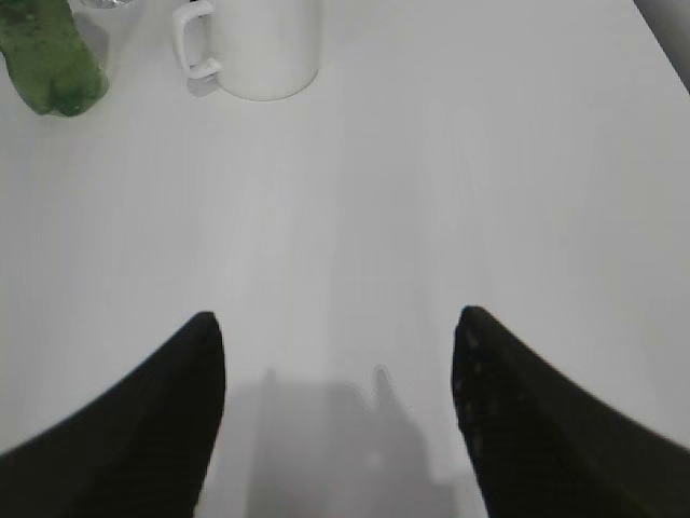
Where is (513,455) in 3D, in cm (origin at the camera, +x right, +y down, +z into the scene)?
(2.7, 3.5, 8.5)

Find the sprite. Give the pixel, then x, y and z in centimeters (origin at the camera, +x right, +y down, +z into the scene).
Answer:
(49,65), at (-20.8, -12.1, 37.2)

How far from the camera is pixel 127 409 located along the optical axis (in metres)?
0.079

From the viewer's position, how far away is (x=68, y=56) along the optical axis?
37.7 centimetres

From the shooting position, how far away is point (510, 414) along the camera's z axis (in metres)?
0.087

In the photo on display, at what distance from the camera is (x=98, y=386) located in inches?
11.07

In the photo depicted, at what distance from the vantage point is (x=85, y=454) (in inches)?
2.71

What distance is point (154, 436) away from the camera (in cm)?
8.0

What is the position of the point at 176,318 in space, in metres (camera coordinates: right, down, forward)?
(-0.098, 0.045, 0.303)

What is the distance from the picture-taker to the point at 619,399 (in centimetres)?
28.1

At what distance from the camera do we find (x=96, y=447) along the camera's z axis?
70 millimetres
